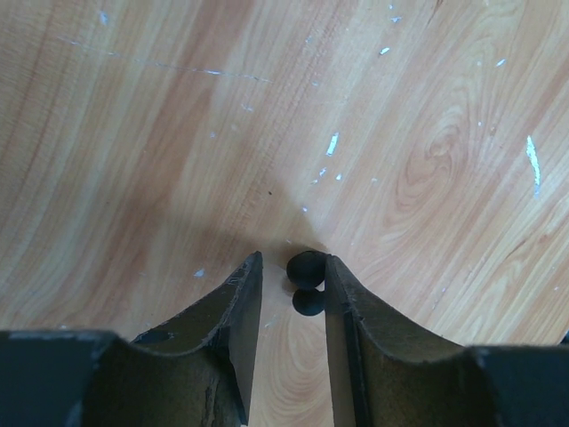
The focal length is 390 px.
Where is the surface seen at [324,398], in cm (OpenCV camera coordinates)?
(2.0, 9.4, 19.4)

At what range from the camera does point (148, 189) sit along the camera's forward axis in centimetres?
13.2

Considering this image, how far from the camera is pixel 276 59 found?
12.8 centimetres

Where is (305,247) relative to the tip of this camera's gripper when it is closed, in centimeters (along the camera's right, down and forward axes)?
(0.6, -0.5, 0.9)

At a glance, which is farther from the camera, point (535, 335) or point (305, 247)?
point (535, 335)

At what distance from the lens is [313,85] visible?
135 millimetres

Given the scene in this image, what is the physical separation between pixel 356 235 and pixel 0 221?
0.417ft

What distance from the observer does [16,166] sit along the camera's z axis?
0.386 feet

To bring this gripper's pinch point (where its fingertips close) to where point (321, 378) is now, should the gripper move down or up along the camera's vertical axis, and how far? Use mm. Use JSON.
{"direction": "down", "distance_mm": 62}

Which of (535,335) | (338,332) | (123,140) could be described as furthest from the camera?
(535,335)

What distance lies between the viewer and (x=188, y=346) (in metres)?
0.068

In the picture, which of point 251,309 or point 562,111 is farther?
point 562,111

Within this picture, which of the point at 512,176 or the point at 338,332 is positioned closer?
the point at 338,332

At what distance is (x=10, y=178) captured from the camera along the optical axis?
0.118m

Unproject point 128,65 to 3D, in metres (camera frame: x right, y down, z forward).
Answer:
(-0.047, -0.045, 0.117)

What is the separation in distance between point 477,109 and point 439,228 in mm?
54

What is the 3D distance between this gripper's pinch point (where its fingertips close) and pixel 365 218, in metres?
0.038

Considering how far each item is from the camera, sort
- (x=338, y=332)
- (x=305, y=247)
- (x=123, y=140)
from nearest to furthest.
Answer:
(x=338, y=332) → (x=123, y=140) → (x=305, y=247)

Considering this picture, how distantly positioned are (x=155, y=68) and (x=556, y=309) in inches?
9.99

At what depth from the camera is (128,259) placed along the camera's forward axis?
138mm

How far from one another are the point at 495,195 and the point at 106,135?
0.167 meters

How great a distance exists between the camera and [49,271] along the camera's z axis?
0.431 ft

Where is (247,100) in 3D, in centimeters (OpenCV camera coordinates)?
(-1.2, -3.8, 13.1)

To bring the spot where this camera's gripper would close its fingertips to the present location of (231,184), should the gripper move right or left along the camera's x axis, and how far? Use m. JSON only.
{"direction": "left", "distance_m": 0.022}

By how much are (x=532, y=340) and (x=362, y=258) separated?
0.146 m

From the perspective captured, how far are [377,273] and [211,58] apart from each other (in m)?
0.113

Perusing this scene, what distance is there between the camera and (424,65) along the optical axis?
0.475 feet
